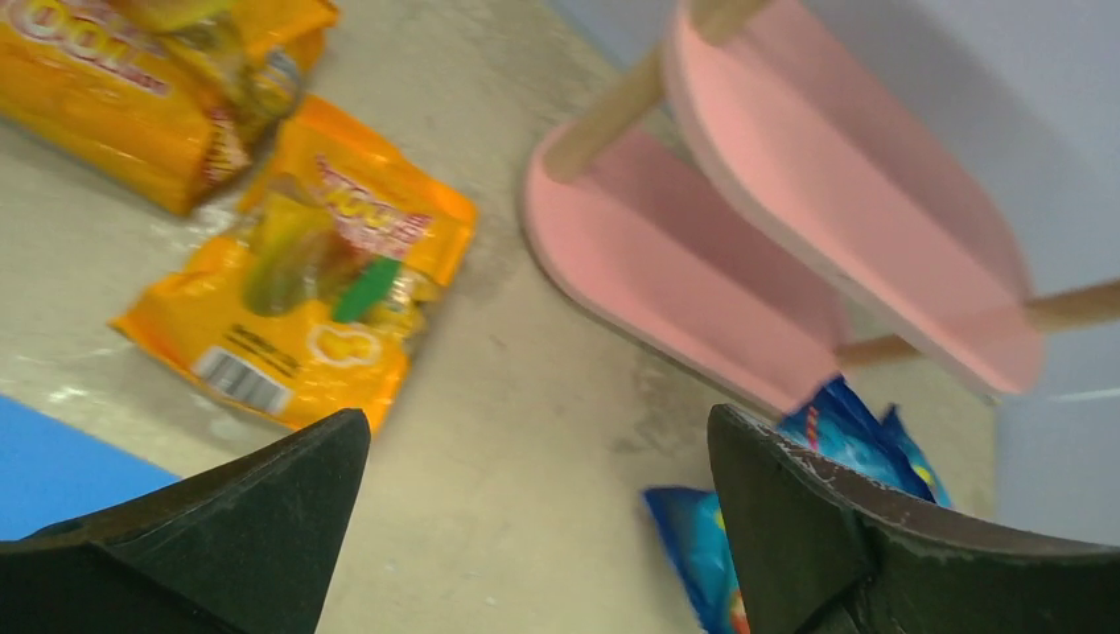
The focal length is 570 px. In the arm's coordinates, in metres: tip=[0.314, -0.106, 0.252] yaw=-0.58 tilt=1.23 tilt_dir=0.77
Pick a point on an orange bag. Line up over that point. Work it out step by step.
Orange bag: at (99, 91)
Spot straight below the gripper: (347, 474)
Gap right in the image ≈ -0.150 m
Gap up in the image ≈ 0.171 m
Image right, in the arm's axes = (cos(yaw), sin(yaw)) = (cos(-0.58), sin(-0.58)) = (0.836, -0.548)
Image up, in the arm's axes = (-sin(yaw), cos(yaw)) = (0.548, 0.836)
Move = gap right × image right + gap up × image up = -0.150 × (0.836, -0.548) + 0.171 × (0.548, 0.836) = (-0.032, 0.225) m
New position = tip + move = (0.314, -0.106) + (-0.032, 0.225) = (0.282, 0.119) m
Distance to move = √((-0.032)² + 0.225²) = 0.227 m
Already lined up (within 0.02 m)? 0.227 ≥ 0.02, so no
